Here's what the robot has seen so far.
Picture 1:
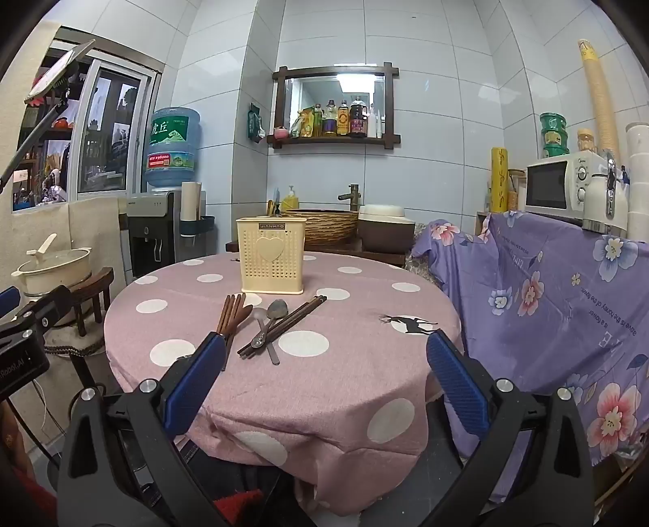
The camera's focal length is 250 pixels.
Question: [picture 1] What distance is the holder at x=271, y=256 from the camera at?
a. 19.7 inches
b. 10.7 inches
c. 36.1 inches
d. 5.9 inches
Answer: a.

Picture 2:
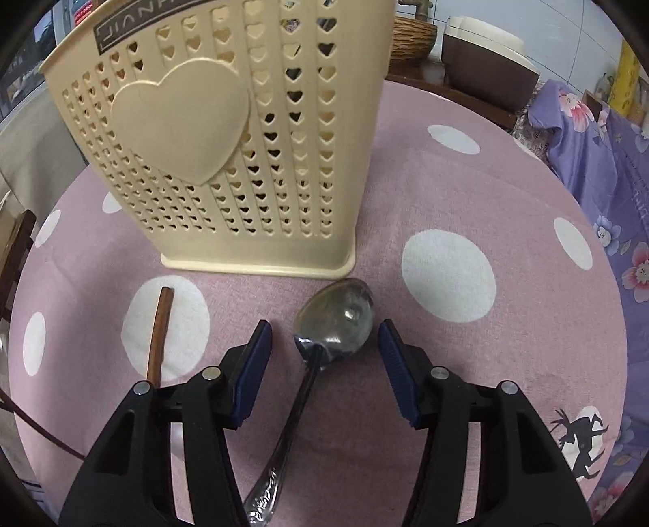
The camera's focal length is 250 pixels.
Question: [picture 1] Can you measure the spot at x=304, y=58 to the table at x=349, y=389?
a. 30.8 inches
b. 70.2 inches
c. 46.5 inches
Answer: b.

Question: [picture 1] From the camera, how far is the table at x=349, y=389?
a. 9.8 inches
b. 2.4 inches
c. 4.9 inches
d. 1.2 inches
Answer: a.

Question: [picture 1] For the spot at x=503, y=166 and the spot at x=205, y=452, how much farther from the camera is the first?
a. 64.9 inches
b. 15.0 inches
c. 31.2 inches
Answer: c.

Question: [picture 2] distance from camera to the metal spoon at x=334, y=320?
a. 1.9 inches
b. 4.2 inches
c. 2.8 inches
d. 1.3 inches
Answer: b.

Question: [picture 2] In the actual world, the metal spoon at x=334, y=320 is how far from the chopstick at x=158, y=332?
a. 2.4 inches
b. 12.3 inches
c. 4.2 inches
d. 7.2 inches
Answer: c.

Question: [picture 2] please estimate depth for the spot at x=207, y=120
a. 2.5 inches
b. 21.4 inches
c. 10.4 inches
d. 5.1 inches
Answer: a.

